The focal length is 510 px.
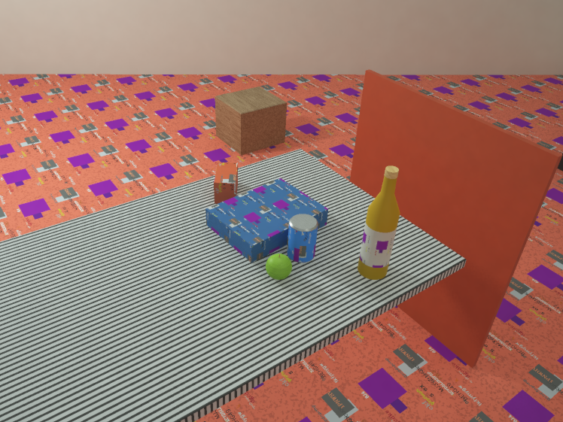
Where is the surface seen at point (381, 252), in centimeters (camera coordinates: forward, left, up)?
(123.9, -24.4, -10.0)

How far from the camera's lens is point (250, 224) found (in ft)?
4.47

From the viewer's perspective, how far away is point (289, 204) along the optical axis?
1445 mm

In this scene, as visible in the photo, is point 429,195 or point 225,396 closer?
point 225,396

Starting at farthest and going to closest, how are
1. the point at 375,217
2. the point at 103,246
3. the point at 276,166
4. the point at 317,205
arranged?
the point at 276,166 > the point at 317,205 > the point at 103,246 > the point at 375,217

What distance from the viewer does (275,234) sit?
4.368ft

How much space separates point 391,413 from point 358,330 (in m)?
0.37

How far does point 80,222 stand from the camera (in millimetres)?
1430

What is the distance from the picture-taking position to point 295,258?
1321mm

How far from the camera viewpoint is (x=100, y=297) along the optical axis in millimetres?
1197

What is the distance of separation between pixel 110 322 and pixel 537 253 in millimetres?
2096

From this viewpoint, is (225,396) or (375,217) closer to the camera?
(225,396)

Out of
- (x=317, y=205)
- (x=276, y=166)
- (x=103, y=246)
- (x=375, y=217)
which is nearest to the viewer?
(x=375, y=217)

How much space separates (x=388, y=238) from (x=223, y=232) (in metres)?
0.44

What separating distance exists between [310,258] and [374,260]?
169 millimetres

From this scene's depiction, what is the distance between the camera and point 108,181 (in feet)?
9.23

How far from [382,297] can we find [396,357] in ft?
2.54

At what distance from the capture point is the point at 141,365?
104.5cm

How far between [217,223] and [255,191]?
0.560 ft

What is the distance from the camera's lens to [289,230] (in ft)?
4.25

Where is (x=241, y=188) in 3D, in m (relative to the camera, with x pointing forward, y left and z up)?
(1.611, 0.126, 0.071)

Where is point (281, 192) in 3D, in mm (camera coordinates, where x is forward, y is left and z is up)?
(1498, 1, 55)

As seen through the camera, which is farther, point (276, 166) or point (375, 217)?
point (276, 166)
